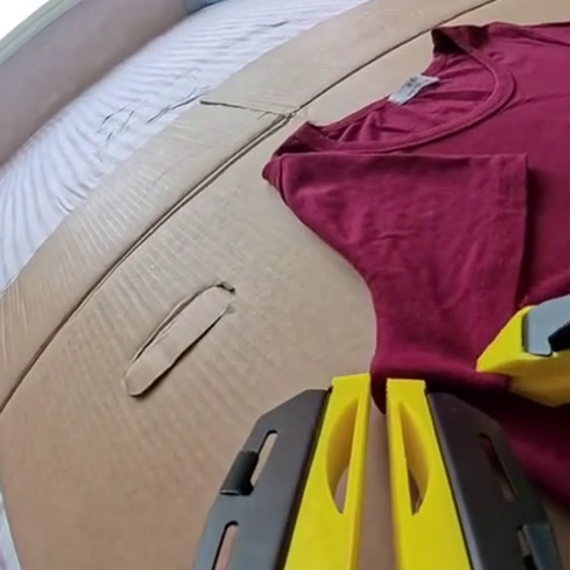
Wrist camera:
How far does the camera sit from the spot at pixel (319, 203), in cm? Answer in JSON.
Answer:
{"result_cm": 38.0}
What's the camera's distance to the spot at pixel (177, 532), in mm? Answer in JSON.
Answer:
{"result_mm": 256}
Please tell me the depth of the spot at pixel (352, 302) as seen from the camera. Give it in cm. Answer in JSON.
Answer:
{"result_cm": 31.5}
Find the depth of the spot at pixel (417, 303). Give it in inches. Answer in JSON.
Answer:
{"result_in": 10.5}
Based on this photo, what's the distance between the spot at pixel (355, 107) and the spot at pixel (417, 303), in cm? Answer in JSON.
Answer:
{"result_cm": 36.6}
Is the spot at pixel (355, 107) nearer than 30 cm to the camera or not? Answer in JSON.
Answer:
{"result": false}
